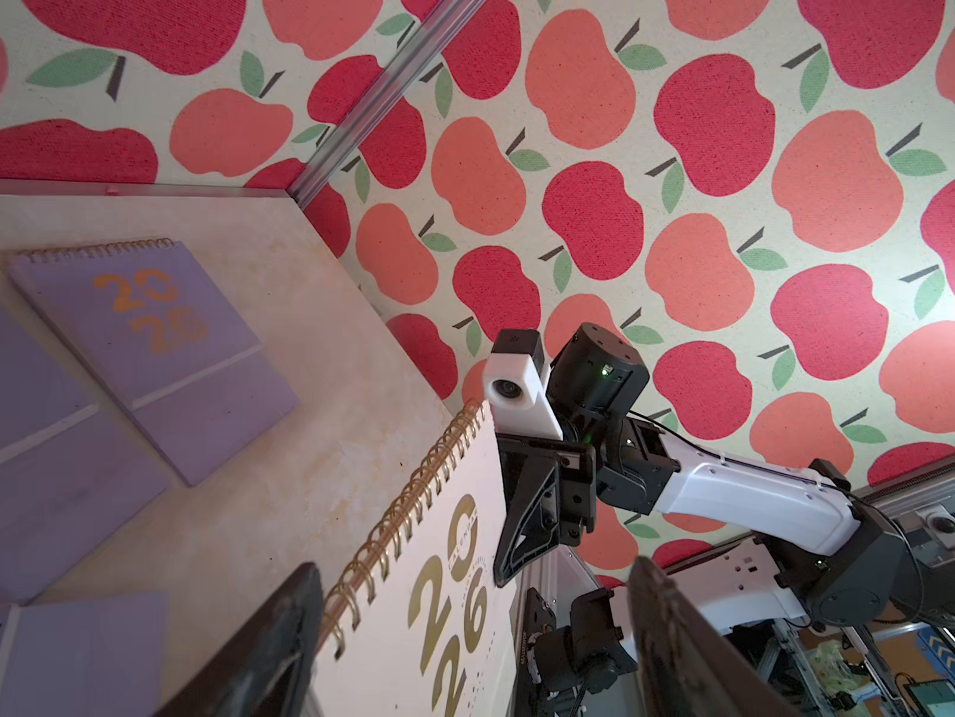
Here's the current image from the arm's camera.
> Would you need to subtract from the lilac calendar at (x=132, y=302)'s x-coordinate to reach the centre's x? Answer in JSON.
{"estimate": "no"}
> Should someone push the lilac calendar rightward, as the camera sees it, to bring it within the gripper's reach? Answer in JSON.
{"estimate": "yes"}
